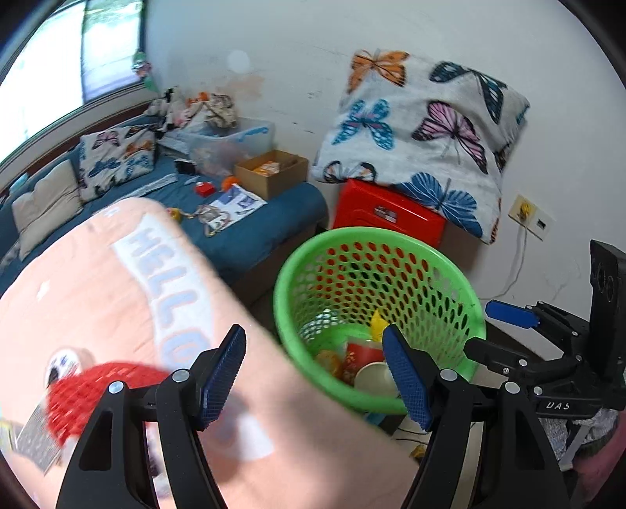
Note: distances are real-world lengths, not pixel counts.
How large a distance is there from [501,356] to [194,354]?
259mm

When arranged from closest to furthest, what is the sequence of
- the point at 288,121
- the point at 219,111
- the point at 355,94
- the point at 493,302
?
the point at 493,302, the point at 355,94, the point at 288,121, the point at 219,111

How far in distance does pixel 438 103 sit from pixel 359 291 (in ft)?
1.619

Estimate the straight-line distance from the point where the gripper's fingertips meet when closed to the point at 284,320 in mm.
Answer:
114

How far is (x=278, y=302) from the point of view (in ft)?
0.839

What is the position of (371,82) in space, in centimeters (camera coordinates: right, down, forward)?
(16.8, -51.8, 51.6)

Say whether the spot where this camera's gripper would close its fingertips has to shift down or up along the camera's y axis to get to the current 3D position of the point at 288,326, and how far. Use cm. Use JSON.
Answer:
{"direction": "down", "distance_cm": 2.5}

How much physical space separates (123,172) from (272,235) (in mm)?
1189

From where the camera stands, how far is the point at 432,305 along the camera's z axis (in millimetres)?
357

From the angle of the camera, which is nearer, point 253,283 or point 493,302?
point 493,302

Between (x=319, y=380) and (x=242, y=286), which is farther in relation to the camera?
(x=242, y=286)

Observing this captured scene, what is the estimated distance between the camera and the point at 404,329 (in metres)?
0.424

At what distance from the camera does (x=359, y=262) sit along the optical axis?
0.390 m

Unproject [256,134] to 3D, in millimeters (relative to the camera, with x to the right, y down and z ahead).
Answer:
(-242, -573, 914)

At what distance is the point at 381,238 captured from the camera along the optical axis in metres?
0.362

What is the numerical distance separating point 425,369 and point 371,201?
1.759 feet

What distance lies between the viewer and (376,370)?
1.025 ft

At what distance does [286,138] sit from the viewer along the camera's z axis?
3.313 ft

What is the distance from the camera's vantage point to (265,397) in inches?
7.23

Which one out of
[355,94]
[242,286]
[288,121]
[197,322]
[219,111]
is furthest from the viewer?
[219,111]

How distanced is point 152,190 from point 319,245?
1.139m

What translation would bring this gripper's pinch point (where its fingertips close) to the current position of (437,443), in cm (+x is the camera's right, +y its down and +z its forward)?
(3.4, 1.3, -8.5)

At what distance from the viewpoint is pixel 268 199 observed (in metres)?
0.934

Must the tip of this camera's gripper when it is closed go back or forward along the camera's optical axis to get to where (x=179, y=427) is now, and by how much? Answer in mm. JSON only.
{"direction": "back", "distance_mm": 81}

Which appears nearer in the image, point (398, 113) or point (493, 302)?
point (493, 302)

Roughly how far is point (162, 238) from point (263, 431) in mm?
302

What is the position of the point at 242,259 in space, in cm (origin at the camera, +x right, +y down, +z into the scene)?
(-22.7, -2.5, 76.1)
